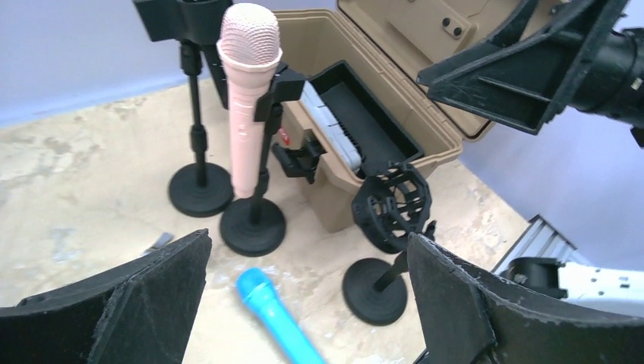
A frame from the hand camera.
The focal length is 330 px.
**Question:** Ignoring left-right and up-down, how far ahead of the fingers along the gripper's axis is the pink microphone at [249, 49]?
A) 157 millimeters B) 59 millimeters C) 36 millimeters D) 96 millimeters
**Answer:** A

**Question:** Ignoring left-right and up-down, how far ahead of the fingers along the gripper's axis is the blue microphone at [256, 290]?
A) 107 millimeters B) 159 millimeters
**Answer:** A

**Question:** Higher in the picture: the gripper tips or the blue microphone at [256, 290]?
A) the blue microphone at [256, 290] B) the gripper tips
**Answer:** B

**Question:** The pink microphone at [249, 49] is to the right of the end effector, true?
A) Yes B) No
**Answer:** B

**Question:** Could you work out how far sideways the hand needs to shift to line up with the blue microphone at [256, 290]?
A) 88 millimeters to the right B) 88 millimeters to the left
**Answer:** B

